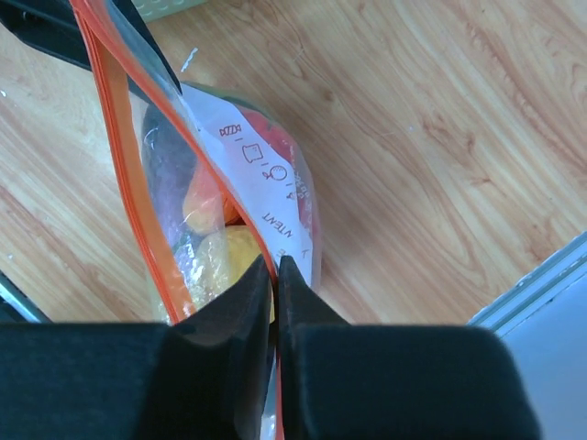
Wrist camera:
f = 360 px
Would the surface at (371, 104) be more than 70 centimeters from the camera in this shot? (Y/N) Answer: N.
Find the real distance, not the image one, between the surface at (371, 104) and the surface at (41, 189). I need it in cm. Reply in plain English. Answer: The estimated distance from the surface at (41, 189) to the surface at (371, 104) is 33.8 centimeters.
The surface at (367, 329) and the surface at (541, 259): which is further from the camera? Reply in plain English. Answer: From the camera's viewpoint, the farther of the surface at (367, 329) and the surface at (541, 259) is the surface at (541, 259).
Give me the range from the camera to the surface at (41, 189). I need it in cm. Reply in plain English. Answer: The camera is separated from the surface at (41, 189) by 35.8 centimeters.
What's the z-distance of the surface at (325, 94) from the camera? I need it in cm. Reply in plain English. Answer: Measured from the camera, the surface at (325, 94) is 33.6 centimeters away.
